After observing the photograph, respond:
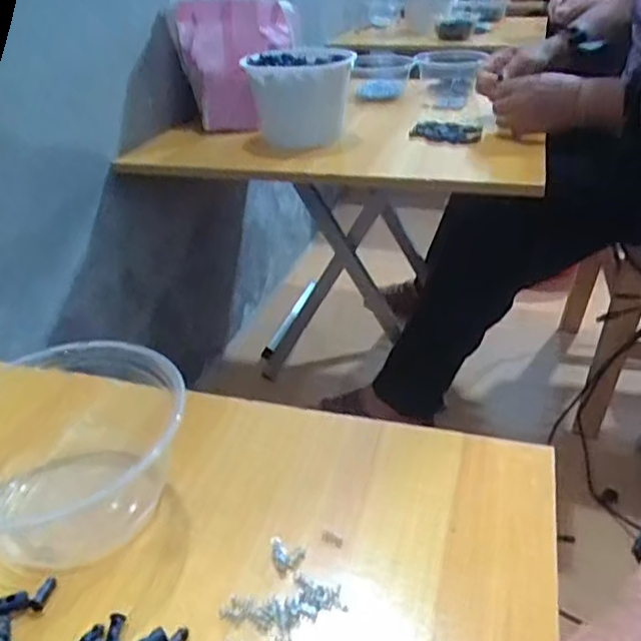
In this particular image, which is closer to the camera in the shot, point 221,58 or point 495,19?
point 221,58

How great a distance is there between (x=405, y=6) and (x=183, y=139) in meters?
1.60

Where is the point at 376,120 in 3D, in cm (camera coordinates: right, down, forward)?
(10.0, -35.8, 112.9)

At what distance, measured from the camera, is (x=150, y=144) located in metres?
0.94

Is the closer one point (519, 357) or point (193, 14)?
point (193, 14)

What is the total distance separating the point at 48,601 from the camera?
0.990 feet

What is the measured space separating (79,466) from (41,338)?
48.6 cm

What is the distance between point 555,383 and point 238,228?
737mm

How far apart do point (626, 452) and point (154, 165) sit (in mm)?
900

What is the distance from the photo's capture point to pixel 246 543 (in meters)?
0.33

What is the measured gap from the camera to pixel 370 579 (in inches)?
12.08

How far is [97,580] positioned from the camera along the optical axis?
1.014 ft

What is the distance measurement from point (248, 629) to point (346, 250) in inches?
32.46

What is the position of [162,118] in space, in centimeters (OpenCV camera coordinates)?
(-25.4, -32.5, 101.6)

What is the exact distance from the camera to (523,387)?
1.24m

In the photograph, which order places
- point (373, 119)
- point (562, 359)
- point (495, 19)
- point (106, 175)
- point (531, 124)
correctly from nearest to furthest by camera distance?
point (106, 175) → point (531, 124) → point (373, 119) → point (562, 359) → point (495, 19)

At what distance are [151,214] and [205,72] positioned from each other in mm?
243

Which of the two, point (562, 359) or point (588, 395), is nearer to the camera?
point (588, 395)

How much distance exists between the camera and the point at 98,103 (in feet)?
2.85

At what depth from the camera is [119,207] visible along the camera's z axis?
0.96 m

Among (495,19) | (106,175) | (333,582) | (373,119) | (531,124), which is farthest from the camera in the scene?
(495,19)

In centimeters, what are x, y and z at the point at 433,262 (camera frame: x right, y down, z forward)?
(23.6, -12.0, 131.9)

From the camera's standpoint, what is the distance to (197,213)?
3.903 feet
